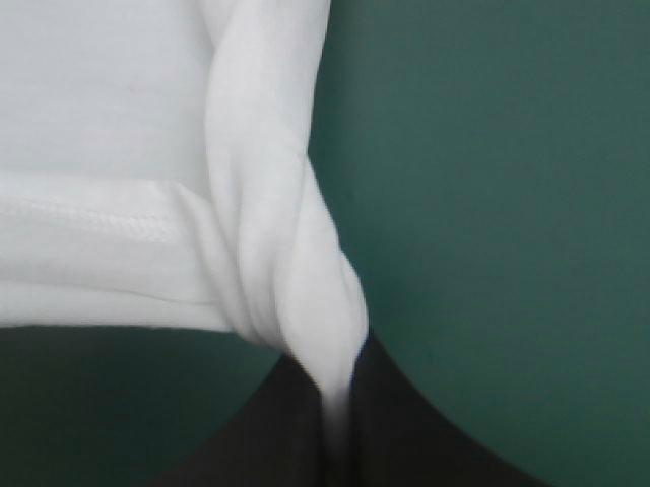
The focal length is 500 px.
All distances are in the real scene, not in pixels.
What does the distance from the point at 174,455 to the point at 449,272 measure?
18.1cm

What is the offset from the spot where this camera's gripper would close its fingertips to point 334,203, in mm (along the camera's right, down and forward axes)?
(5, -41, 159)

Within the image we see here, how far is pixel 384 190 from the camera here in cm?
28.0

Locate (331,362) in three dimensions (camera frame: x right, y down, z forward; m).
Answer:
(0.001, 0.028, 0.097)

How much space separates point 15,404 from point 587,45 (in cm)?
37.7

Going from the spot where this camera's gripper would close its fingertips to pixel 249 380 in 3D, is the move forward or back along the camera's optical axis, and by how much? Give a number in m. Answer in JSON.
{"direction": "forward", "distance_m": 0.155}

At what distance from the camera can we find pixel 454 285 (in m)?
0.276

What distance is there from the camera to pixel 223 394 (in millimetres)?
278

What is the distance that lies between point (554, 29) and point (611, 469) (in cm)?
24.0

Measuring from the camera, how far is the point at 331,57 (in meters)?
0.286

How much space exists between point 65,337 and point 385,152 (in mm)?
207

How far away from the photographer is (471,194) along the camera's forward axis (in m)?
0.278

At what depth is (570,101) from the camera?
0.278m

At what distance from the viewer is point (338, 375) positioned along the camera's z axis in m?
0.097

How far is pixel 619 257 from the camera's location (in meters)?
0.272

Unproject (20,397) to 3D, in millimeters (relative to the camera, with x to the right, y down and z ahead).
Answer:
(-170, 100, 284)

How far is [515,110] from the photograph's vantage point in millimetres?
279

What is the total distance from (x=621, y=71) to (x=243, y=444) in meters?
0.295

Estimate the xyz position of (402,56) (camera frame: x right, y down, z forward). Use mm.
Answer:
(44, -93, 285)

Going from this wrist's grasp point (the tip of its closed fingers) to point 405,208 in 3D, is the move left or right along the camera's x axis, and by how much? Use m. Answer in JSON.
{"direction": "right", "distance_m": 0.044}

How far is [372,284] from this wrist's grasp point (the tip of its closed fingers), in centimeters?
15.8

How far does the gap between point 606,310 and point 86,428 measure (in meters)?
0.290
